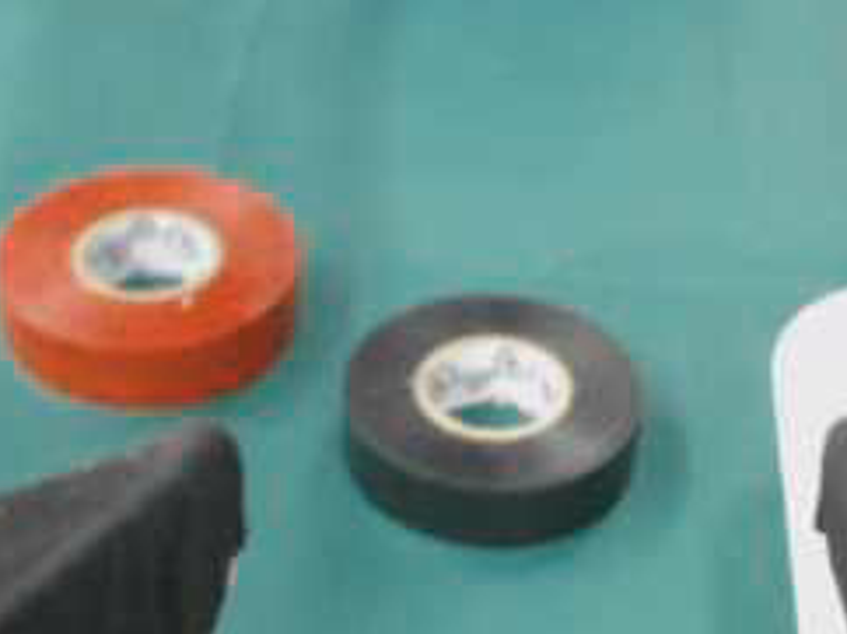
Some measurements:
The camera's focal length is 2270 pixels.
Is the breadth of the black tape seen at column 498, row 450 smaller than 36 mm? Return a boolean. false
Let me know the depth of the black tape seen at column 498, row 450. 508 mm
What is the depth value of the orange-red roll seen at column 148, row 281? 563 mm
